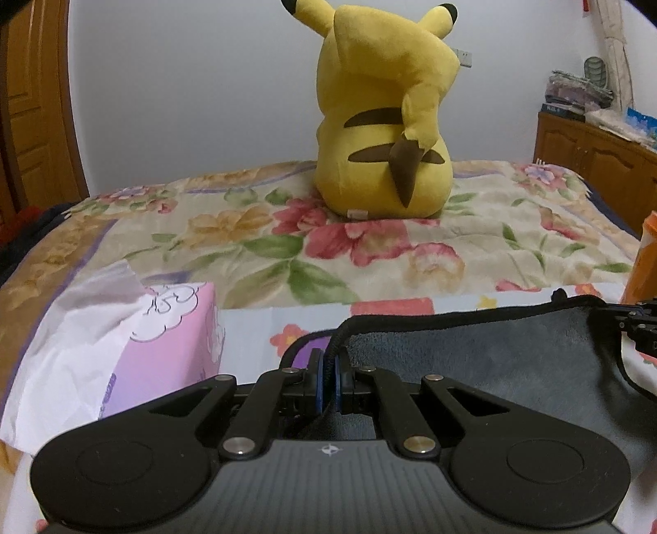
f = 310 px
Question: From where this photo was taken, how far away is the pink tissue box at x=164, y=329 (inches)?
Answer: It's roughly 6.4 in from the lens.

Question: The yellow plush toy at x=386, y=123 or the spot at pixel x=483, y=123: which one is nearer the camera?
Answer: Should be the yellow plush toy at x=386, y=123.

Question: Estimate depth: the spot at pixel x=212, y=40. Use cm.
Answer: 95.5 cm.

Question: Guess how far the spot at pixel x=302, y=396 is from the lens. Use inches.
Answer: 3.7 in.

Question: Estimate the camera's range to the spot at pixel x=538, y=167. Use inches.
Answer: Roughly 29.0 in.

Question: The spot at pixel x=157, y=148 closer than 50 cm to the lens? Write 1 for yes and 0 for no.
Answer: 0

